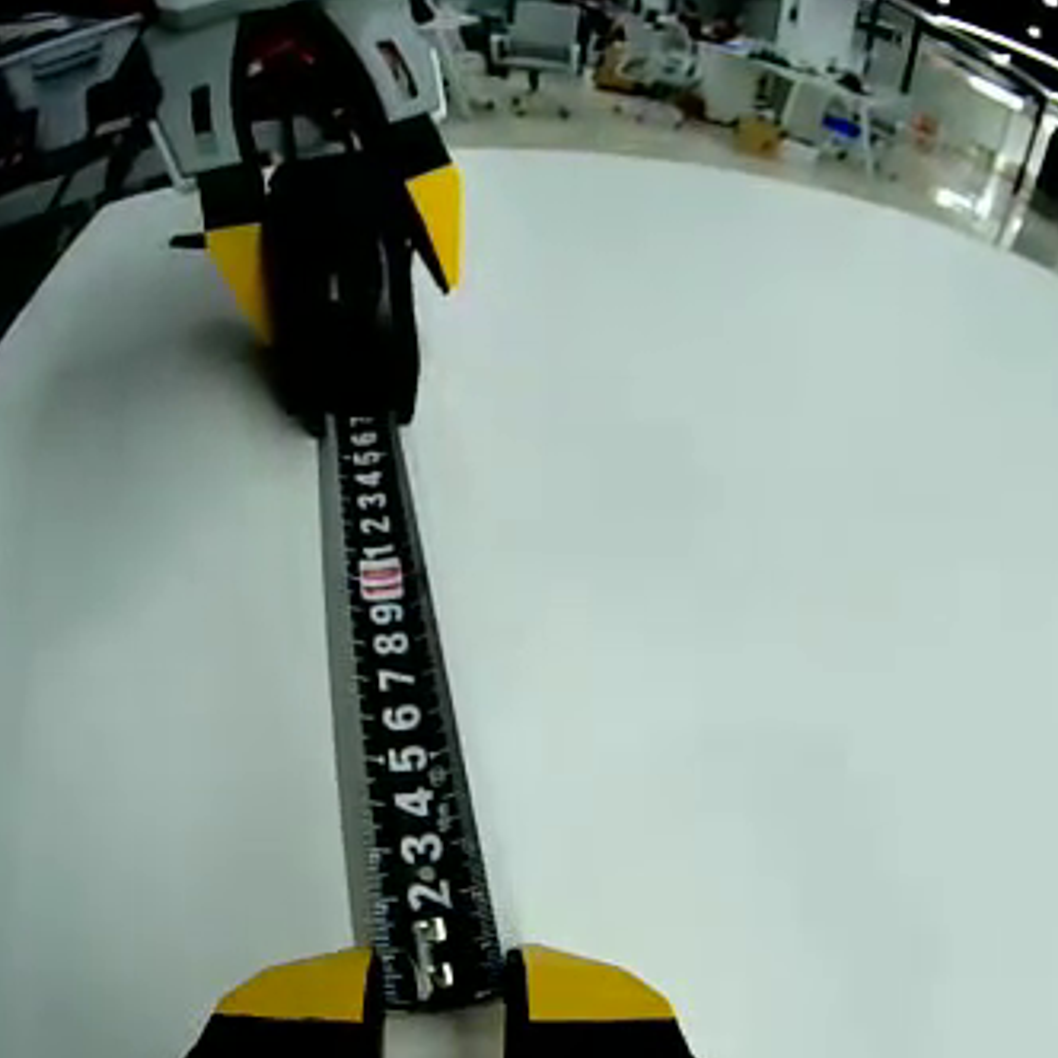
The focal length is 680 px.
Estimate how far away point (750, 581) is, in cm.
18.3
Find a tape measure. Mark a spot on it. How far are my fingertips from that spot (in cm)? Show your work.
Where the fingertips would meet: pixel (469, 923), depth ≈ 12.5 cm
Tape measure: pixel (415, 817), depth ≈ 13.6 cm
Forward = object depth - fingertip depth = 13.6 - 12.5 = 1.1 cm
Right of the fingertips ≈ -1.1 cm
Down from the fingertips ≈ -2.0 cm
Distance = √(forward² + right² + down²) = √(1.1² + (-1.1)² + (-2.0)²) = 2.5 cm
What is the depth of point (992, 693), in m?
0.161
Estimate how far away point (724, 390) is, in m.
0.235
